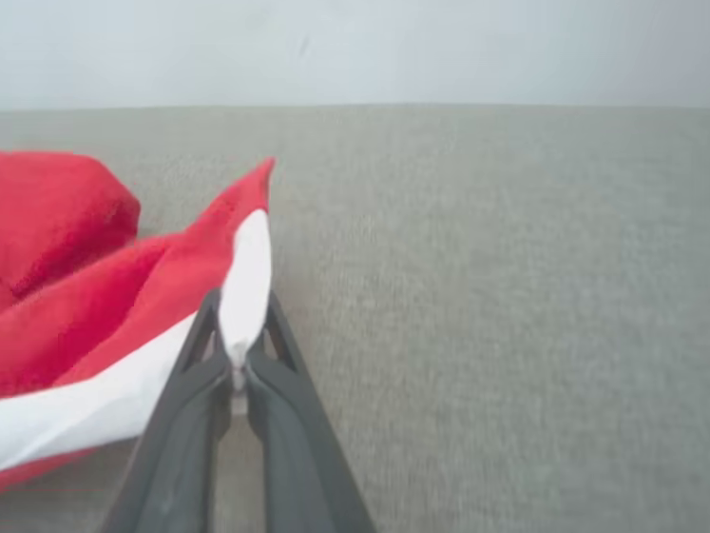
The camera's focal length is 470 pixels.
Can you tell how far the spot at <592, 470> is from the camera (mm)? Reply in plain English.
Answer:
Looking through the camera, the spot at <592, 470> is about 149 millimeters away.
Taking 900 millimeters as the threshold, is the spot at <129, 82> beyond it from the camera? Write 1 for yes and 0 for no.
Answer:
0
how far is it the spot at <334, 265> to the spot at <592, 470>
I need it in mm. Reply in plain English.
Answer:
distance from the spot at <334, 265> to the spot at <592, 470> is roughly 117 millimeters
